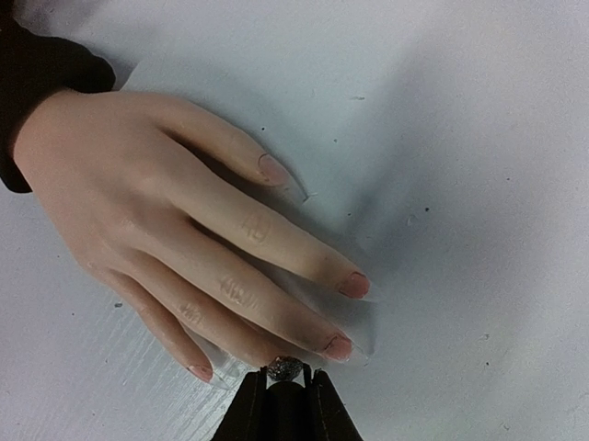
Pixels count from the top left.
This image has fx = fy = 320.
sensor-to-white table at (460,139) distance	12.7 centimetres.
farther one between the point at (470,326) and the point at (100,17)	The point at (100,17).
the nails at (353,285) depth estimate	10.9 centimetres.
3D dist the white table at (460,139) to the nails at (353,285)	8.4 centimetres.
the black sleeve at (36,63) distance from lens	12.4 centimetres.
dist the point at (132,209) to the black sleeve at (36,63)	12.2 centimetres.
